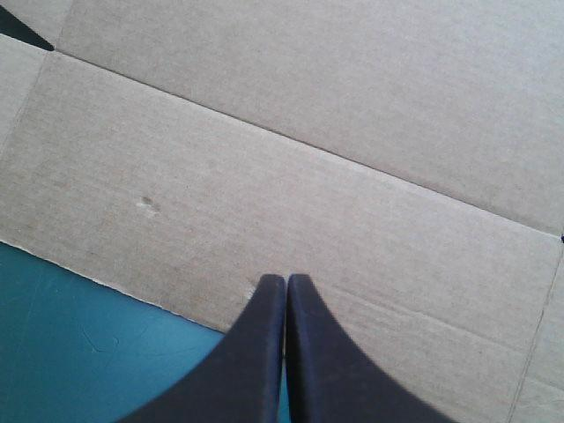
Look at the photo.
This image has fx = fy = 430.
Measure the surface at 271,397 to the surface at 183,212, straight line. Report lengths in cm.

16.3 centimetres.

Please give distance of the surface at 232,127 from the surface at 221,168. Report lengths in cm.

2.2 centimetres.

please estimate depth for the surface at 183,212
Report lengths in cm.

22.0 centimetres.

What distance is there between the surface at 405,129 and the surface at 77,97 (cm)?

17.1 centimetres.

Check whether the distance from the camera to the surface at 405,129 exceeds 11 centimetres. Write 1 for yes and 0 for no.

1

